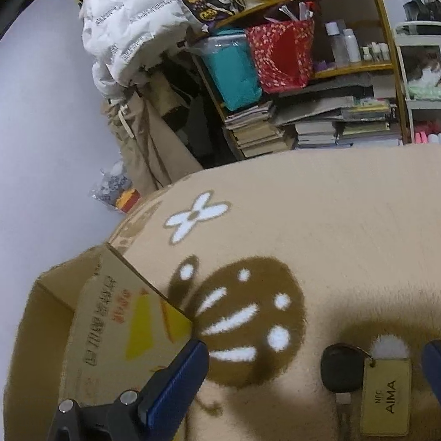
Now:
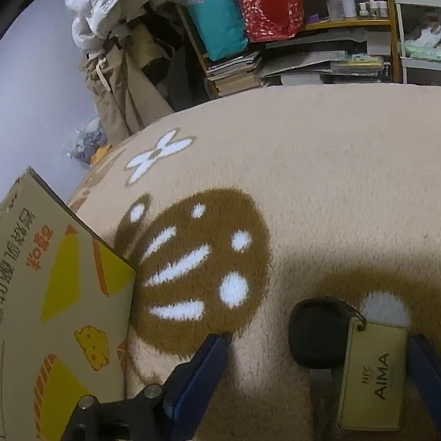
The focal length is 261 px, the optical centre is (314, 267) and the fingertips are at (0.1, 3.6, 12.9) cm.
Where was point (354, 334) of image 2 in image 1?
[368, 369]
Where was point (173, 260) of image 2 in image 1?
[227, 315]
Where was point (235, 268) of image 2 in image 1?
[279, 322]
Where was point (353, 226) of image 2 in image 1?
[367, 287]
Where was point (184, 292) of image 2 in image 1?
[238, 340]
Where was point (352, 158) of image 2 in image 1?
[365, 229]
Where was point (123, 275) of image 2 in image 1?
[183, 325]
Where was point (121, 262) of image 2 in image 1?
[181, 314]
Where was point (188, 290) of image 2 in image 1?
[242, 338]
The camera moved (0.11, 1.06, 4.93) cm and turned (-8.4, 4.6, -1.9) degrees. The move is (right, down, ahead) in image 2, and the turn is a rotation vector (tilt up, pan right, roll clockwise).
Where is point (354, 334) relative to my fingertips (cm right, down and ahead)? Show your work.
Match in image 1: (368, 369)
Lens distortion: too large to triangulate
Depth by eye: about 11.1 cm
Right of the camera = (x - centre x) * depth / focal length = (354 - 314) * 11.1 / 261 = 1.7 cm
Down from the camera = (y - centre y) * depth / focal length = (334 - 267) * 11.1 / 261 = 2.8 cm
Offset = (right, down, depth) - fingertips = (1.7, 2.8, 11.1) - (0.1, 3.6, 12.9) = (1.6, -0.8, -1.8) cm
Would closing now pinch that exact spot? maybe
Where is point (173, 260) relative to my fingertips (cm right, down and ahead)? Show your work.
Match in image 1: (227, 315)
Lens distortion: too large to triangulate
Depth by eye: about 14.8 cm
Right of the camera: about -8.9 cm
Down from the camera: about -0.5 cm
Offset = (right, down, depth) - fingertips = (-8.9, -0.5, 14.8) - (0.1, 3.6, 12.9) = (-9.0, -4.1, 1.9) cm
Would closing now pinch that exact spot? no
